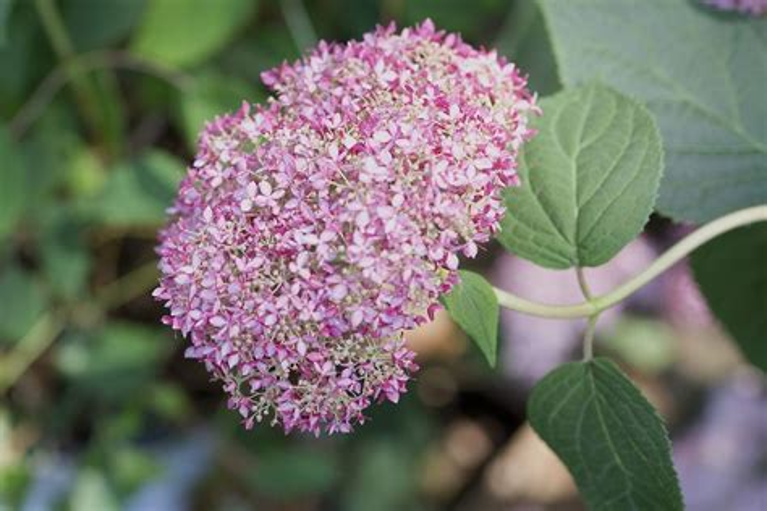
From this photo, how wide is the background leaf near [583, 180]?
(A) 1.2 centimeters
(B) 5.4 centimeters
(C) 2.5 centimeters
B
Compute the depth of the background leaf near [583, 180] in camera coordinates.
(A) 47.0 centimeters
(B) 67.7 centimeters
A
